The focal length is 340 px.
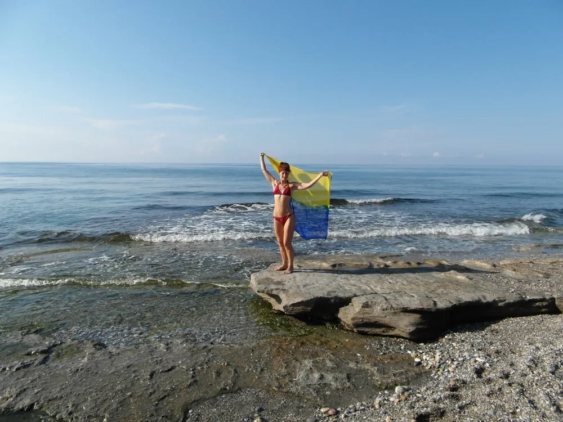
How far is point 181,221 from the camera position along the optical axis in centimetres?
1745

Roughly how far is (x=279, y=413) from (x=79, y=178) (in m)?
49.1

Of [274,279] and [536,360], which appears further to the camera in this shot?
[274,279]

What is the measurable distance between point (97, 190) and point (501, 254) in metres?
30.7

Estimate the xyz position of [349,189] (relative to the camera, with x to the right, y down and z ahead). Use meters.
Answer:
(6.95, -2.16, 34.44)

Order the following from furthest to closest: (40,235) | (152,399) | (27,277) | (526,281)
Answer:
(40,235), (27,277), (526,281), (152,399)

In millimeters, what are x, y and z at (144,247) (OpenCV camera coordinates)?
(-4933, 1332, 12148)

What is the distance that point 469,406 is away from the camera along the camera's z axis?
3.63 meters

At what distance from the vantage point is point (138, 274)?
360 inches

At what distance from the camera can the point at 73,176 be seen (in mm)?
47875

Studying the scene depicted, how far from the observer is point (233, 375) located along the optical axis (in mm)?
4586

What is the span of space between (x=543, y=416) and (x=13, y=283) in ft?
33.8

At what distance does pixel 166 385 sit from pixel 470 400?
3.66m

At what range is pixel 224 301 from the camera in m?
7.30

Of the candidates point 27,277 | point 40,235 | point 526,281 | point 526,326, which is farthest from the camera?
point 40,235

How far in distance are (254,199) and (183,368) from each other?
22753mm

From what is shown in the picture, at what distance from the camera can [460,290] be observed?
6.46 m

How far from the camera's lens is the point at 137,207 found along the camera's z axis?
21.3 m

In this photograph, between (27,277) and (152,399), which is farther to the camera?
(27,277)

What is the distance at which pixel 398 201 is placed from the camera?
27.0m

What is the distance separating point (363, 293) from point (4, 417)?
539 cm

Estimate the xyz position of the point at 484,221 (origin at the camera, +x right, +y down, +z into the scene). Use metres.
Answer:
(10.66, 0.58, 17.66)

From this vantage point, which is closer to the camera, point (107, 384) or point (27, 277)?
point (107, 384)
